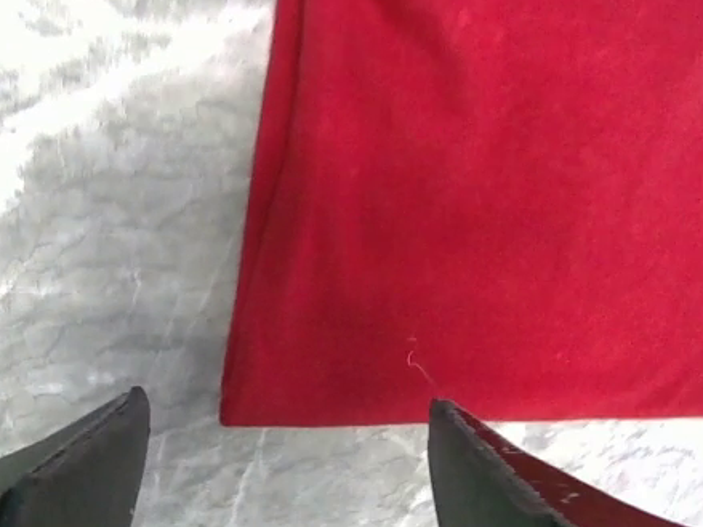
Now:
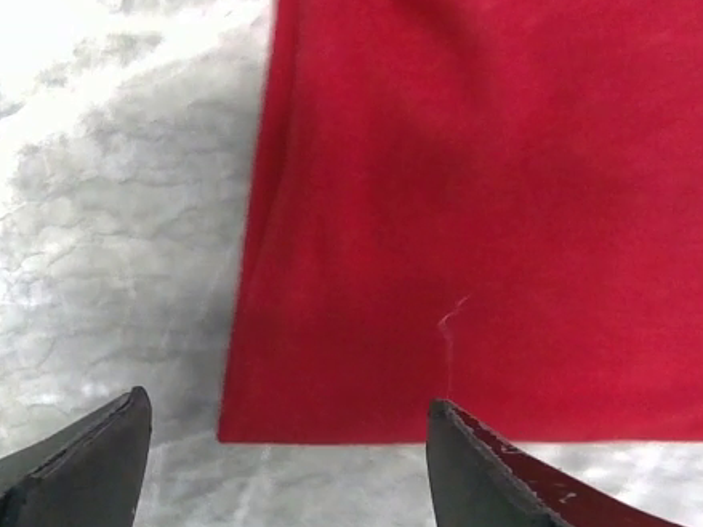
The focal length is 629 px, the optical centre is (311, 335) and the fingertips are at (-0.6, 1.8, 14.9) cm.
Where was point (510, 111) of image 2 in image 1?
[482, 116]
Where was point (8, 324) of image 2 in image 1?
[18, 312]
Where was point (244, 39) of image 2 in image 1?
[246, 43]
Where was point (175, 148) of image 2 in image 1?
[181, 144]
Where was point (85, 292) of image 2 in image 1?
[94, 281]
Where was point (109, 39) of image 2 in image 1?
[123, 39]
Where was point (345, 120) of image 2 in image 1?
[341, 120]
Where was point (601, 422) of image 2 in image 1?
[558, 402]
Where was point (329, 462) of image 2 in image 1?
[320, 445]
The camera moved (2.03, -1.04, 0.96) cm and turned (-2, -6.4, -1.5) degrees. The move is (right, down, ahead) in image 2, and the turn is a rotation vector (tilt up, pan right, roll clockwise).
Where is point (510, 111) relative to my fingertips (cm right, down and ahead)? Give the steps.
Same point in image 1: (482, 116)
Lens distortion: small
With the camera's turn undone = (482, 116) rotated by (2, 6.4, 1.5) degrees = (569, 88)
Shift in x = 569 - 510 = 59 px
Pixels from centre = 569 - 311 = 258 px
Depth = (focal length * move right - pixels from centre * move ahead) / shift = (629 * 2.03 - 258 * 0.96) / 59 = (1276.87 - 247.68) / 59 = 1029.19 / 59 = 17.4 cm
Right of the camera = (x - centre x) * depth / focal length = (510 - 311) * 17.4 / 629 = 5.5 cm
Down from the camera = (y - centre y) * depth / focal length = (111 - 335) * 17.4 / 629 = -6.2 cm
Offset = (right, down, depth) - fingertips = (5.5, -6.2, 17.4) - (-0.6, 1.8, 14.9) = (6.1, -8.0, 2.5) cm
Would closing now pinch that exact spot? no
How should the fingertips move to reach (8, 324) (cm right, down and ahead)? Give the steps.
Same point in image 1: (18, 312)
Lens distortion: small
With the camera's turn undone = (18, 312) rotated by (2, 6.4, 1.5) degrees = (100, 285)
Shift in x = 100 - 8 = 92 px
Pixels from centre = 100 - 311 = -211 px
Depth = (focal length * move right - pixels from centre * move ahead) / shift = (629 * 2.03 - (-211) * 0.96) / 92 = (1276.87 - (-202.56)) / 92 = 1479.43 / 92 = 16.1 cm
Right of the camera = (x - centre x) * depth / focal length = (8 - 311) * 16.1 / 629 = -7.8 cm
Down from the camera = (y - centre y) * depth / focal length = (324 - 335) * 16.1 / 629 = -0.3 cm
Offset = (right, down, depth) - fingertips = (-7.8, -0.3, 16.1) - (-0.6, 1.8, 14.9) = (-7.2, -2.1, 1.2) cm
Would closing now pinch that exact spot? no
